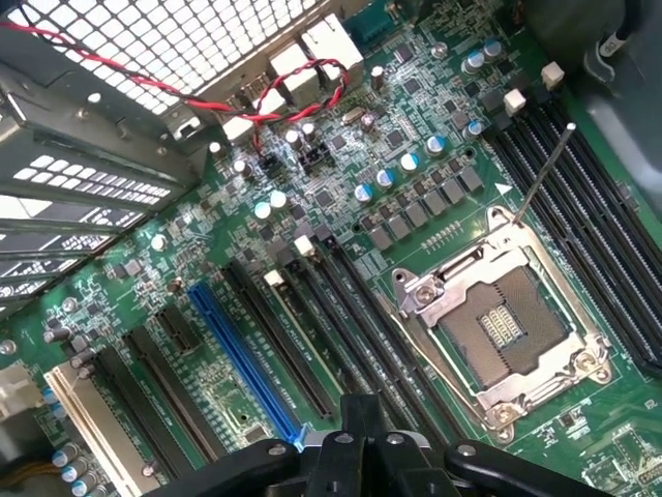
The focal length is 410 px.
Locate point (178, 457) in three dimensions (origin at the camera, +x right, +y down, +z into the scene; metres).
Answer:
(-0.079, 0.106, 0.210)

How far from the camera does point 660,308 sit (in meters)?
0.194

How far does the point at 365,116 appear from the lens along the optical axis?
19.3 centimetres

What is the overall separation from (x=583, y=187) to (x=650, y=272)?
0.054 m

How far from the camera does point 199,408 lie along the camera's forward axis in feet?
0.697

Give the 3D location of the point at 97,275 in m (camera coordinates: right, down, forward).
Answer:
(-0.124, 0.012, 0.215)

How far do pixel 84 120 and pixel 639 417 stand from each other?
274 millimetres

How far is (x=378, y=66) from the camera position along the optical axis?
0.193m

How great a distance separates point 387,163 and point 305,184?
4.3 cm

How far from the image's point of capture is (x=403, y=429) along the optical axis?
20.5cm

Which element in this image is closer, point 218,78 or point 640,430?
point 218,78

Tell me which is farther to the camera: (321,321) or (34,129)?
(321,321)

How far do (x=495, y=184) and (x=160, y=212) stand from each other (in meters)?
0.172

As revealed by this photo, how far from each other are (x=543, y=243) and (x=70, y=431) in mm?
263

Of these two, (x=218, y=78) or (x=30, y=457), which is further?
(x=30, y=457)

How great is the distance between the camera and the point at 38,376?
217 mm

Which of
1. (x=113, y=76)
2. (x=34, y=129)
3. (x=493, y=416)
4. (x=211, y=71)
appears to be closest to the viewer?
(x=34, y=129)

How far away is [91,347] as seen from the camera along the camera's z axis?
21.5cm

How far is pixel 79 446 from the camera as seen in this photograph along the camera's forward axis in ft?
0.707

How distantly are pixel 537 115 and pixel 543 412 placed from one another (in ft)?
0.485

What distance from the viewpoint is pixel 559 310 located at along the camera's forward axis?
7.90 inches

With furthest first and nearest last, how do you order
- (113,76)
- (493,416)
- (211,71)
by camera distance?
(493,416) > (211,71) > (113,76)

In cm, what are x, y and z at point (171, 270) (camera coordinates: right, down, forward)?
(-8.3, 0.9, 21.3)
